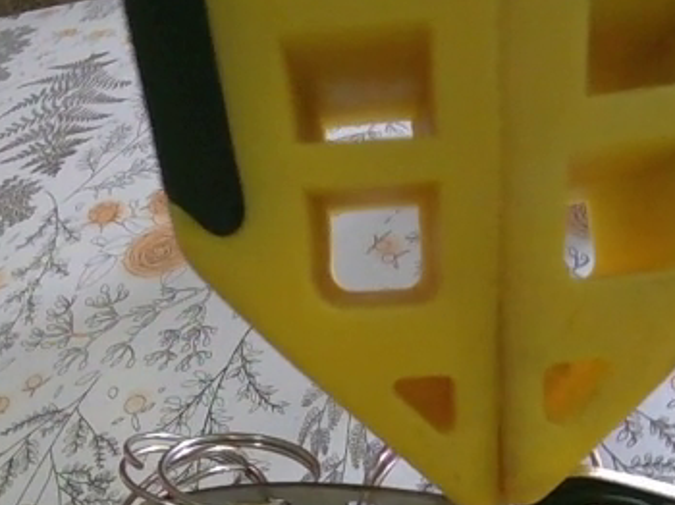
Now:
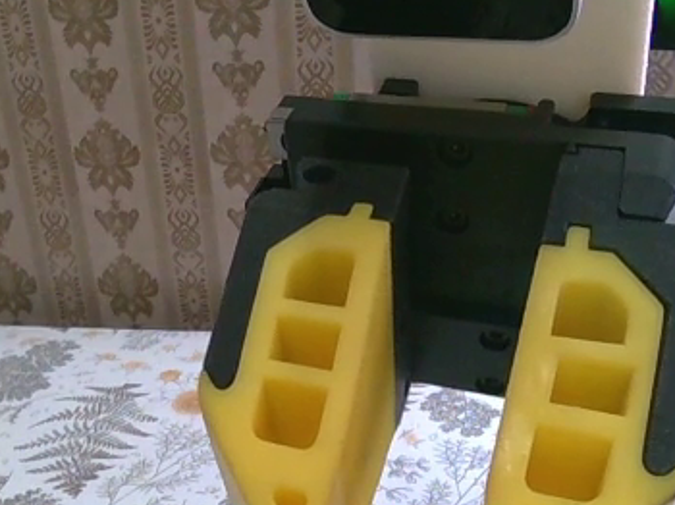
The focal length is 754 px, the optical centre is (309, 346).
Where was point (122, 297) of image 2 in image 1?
out of view
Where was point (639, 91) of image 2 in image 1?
moved
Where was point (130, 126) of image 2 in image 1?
out of view
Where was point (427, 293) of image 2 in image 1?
moved
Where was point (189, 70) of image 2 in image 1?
out of view
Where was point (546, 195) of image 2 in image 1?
moved
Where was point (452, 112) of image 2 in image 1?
moved
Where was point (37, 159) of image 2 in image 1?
out of view
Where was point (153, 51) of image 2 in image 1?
out of view
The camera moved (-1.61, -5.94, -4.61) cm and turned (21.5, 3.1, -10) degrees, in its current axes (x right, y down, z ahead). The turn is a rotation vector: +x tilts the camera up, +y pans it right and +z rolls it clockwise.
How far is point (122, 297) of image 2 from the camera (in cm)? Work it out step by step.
In image 1: out of view, so can't triangulate
Estimated depth ≈ 79.5 cm
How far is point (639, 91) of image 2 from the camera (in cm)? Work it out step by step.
In image 1: it moved, so can't triangulate
Estimated depth ≈ 13.8 cm
